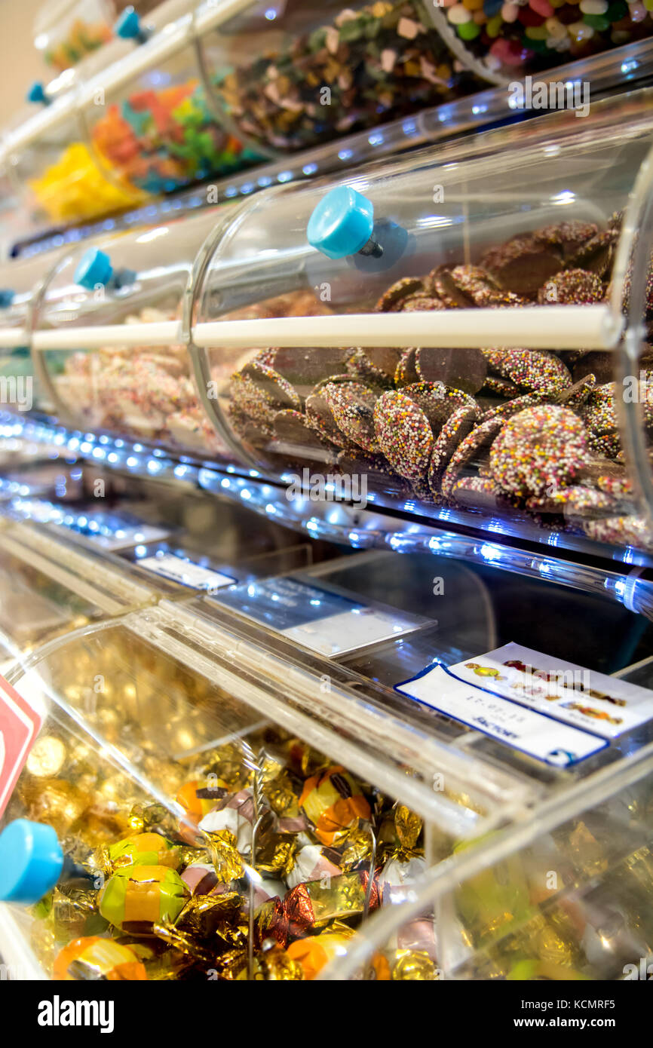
* **the chocolate disc with sprinkles at (539, 451) z-depth:** 416 millimeters
* **width of the chocolate disc with sprinkles at (539, 451) in scene:** 43 millimeters
